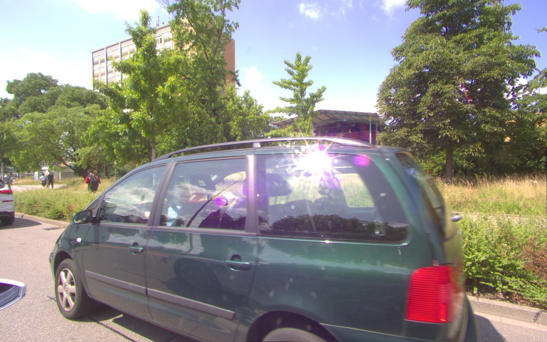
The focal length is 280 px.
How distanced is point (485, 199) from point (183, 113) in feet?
33.1

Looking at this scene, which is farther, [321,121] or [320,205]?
[321,121]

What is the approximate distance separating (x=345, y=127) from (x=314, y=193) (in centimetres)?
5881

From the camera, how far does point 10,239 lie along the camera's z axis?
6.95 metres

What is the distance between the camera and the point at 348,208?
9.91ft

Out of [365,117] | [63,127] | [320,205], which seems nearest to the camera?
[320,205]

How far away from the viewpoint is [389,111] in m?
13.4

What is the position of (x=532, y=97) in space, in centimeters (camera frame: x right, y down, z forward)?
(1498, -438, 1619)

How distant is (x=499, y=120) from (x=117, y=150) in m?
19.9

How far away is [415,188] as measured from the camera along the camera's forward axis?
4.66ft

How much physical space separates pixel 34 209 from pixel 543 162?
29614mm

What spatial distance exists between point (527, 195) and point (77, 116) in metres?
34.1

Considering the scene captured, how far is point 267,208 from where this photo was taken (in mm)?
3564

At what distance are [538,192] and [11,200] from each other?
56.5 ft

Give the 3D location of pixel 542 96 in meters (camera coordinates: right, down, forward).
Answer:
(15.39, -4.41, 16.02)

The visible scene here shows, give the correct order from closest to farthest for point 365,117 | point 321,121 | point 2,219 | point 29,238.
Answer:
point 29,238
point 2,219
point 365,117
point 321,121

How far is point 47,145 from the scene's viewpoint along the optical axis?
83.6ft

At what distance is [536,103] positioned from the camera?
17317mm

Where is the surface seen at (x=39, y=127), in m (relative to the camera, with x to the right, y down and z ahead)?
(-21.80, -4.35, 26.00)

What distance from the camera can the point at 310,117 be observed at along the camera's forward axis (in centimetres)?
1608

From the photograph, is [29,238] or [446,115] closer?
[29,238]

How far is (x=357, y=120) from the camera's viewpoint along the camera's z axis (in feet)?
153
